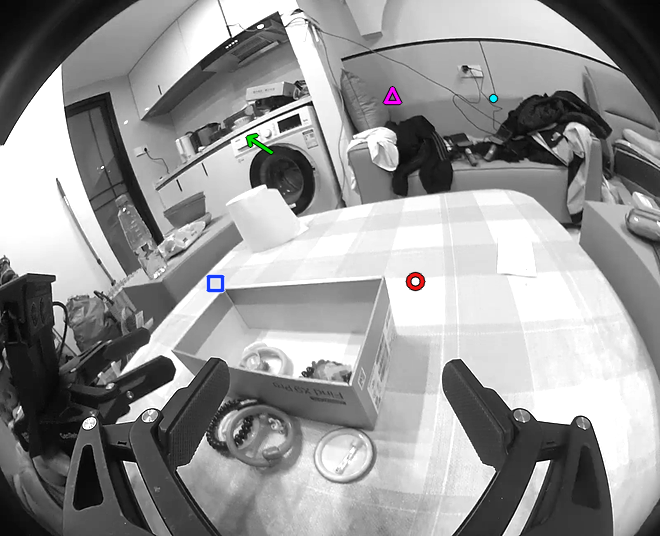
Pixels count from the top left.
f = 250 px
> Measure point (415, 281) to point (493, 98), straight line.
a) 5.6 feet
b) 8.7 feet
a
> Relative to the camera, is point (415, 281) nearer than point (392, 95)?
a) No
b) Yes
b
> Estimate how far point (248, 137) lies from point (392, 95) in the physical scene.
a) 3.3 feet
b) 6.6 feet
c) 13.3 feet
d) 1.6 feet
a
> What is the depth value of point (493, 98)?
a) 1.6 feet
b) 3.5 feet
b
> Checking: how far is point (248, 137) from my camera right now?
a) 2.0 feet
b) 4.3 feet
b
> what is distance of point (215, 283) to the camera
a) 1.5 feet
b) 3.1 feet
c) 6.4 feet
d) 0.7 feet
a
